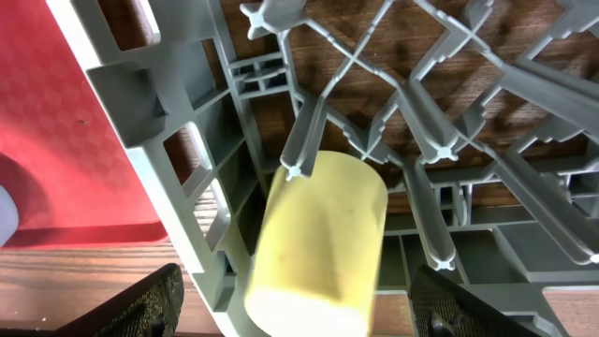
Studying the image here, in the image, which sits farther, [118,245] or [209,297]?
[118,245]

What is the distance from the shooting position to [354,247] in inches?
5.80

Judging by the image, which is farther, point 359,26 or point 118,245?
point 118,245

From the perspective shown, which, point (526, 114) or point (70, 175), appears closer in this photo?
point (526, 114)

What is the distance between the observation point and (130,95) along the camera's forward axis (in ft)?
0.38

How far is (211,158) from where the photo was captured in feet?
0.52

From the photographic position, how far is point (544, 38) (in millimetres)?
148

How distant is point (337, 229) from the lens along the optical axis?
14.8 centimetres

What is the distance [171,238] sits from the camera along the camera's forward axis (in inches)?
5.17

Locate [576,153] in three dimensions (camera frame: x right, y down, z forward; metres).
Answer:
(0.169, -0.009, 0.182)

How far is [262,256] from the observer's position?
5.86 inches

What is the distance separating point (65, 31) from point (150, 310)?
0.09m

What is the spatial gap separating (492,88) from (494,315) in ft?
0.46

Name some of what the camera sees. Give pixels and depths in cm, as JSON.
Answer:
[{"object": "cup", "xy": [323, 235], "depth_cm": 14.5}]

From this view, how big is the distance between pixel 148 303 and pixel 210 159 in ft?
0.30

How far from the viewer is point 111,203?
0.867ft

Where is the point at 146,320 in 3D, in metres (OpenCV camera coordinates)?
(-0.037, 0.037, 0.073)

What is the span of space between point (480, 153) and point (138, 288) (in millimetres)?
198
